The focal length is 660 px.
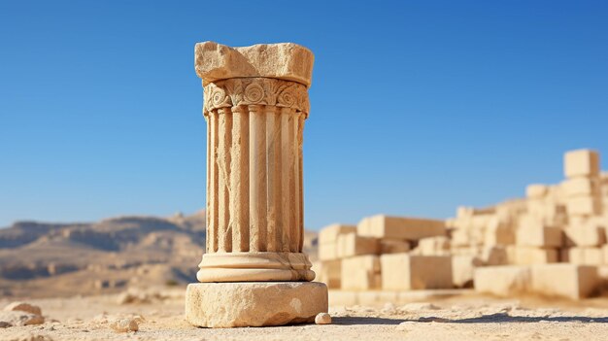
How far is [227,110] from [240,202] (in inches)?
38.1

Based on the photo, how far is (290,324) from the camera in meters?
6.18

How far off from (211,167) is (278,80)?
1.14 metres

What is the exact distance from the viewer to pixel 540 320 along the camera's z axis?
263 inches

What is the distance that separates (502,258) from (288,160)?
30.3ft

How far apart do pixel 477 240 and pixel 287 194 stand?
1103cm

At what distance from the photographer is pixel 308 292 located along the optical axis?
630cm

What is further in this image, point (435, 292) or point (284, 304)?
point (435, 292)

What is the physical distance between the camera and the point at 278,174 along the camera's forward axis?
21.7ft

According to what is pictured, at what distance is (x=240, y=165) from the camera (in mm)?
6562

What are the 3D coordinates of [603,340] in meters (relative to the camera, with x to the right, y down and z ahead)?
(2.26, 1.28, 4.95)

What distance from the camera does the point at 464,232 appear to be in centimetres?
1672

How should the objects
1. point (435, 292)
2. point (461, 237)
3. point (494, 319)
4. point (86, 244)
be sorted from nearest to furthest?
1. point (494, 319)
2. point (435, 292)
3. point (461, 237)
4. point (86, 244)

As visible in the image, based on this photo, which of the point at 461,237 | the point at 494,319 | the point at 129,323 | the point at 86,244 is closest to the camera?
the point at 129,323

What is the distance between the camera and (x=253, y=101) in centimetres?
659

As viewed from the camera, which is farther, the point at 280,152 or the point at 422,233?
the point at 422,233

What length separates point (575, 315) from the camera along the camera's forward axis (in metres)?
7.81

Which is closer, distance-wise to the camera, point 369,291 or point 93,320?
point 93,320

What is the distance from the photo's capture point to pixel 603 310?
886cm

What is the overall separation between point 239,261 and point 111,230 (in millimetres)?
65872

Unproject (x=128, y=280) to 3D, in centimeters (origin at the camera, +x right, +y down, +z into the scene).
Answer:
(-1106, 692, 4134)

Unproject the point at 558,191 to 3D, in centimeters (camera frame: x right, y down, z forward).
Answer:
(869, 73, 2233)

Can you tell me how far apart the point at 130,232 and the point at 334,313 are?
65.8 m
